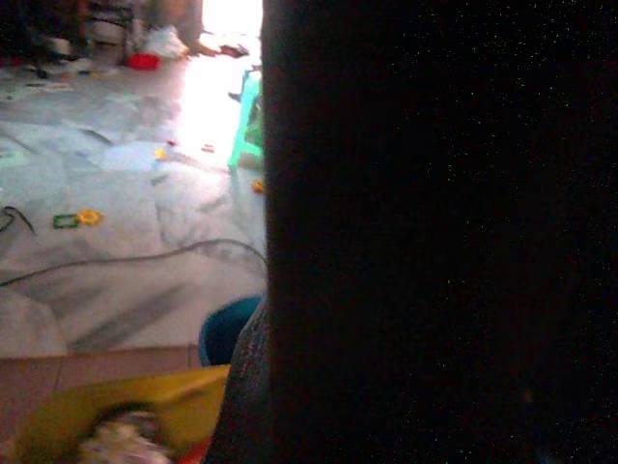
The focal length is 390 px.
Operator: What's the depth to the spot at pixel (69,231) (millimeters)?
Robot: 1136 millimeters
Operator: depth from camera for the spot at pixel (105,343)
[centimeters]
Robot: 87.6 centimeters
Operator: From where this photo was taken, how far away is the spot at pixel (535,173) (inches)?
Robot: 1.8 inches
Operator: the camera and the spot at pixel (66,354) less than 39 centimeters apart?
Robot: no
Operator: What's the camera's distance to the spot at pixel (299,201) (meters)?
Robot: 0.048 meters
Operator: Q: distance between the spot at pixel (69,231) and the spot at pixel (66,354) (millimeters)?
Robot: 430 millimeters
